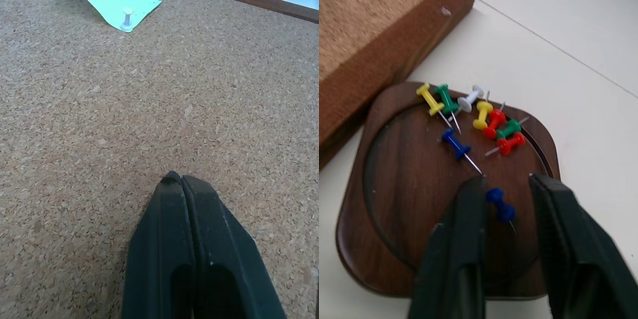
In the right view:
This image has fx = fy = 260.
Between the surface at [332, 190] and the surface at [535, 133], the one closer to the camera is the surface at [332, 190].
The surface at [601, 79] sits 205 millimeters from the camera.
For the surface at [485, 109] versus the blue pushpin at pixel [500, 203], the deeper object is the surface at [485, 109].
